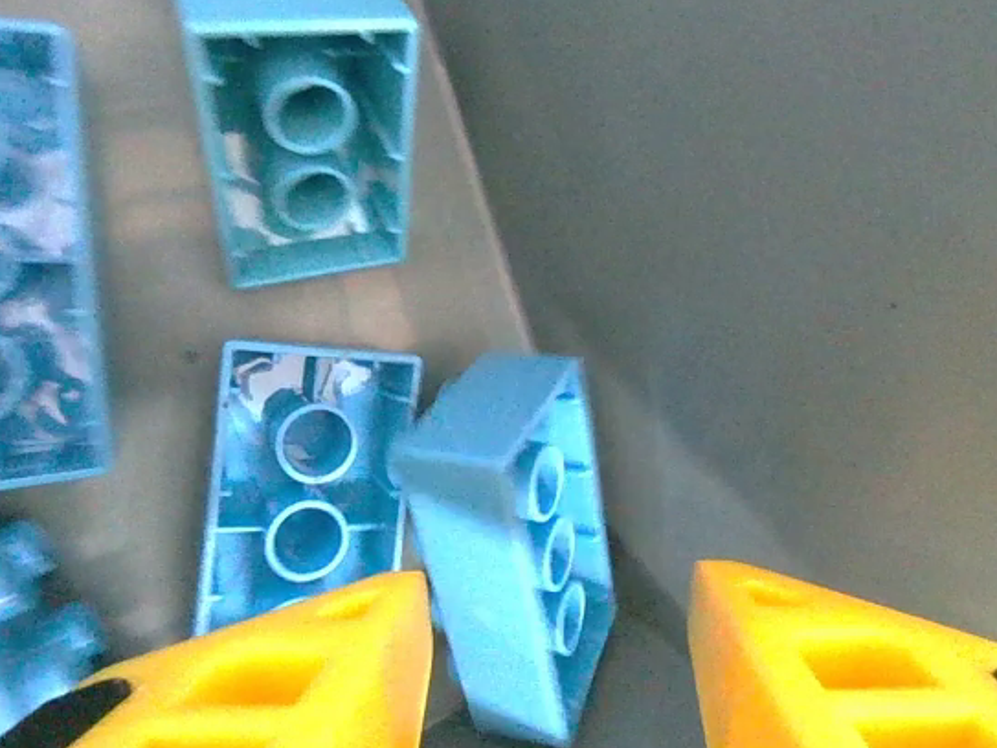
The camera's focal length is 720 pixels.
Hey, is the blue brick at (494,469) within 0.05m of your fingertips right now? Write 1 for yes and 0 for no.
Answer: 1
